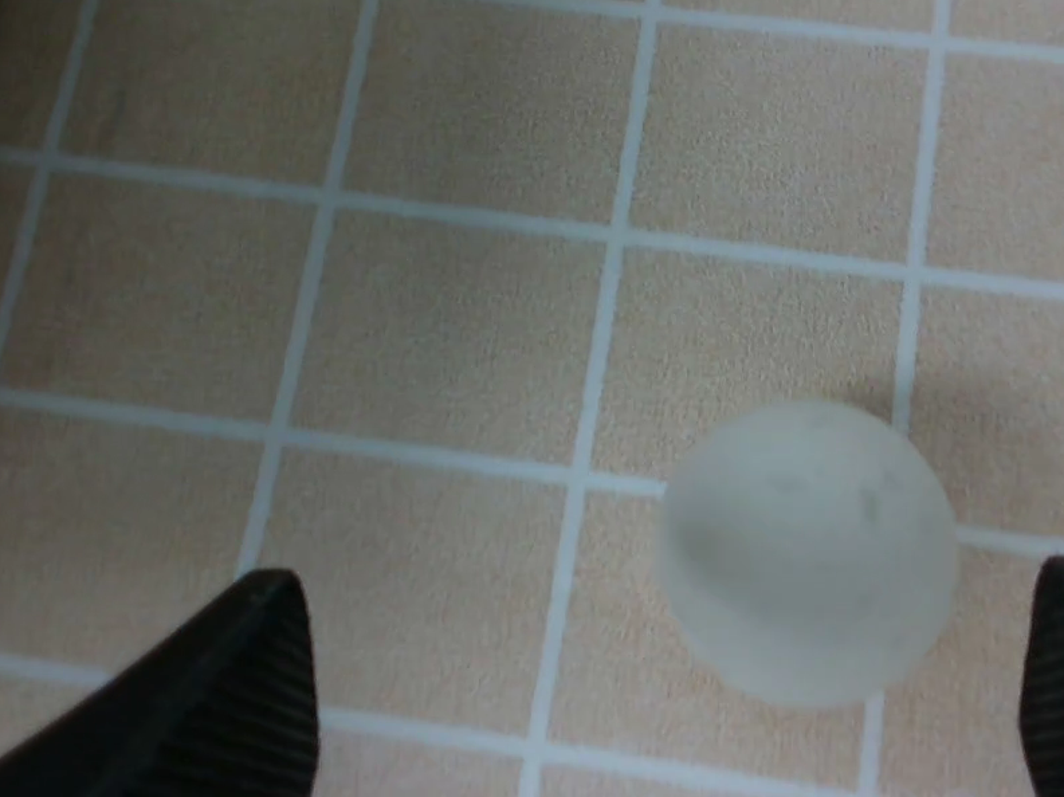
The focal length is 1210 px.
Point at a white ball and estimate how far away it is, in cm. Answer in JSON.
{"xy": [809, 550], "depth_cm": 14.7}
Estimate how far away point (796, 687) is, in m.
0.155
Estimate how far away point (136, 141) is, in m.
0.205
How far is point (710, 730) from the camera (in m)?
0.179
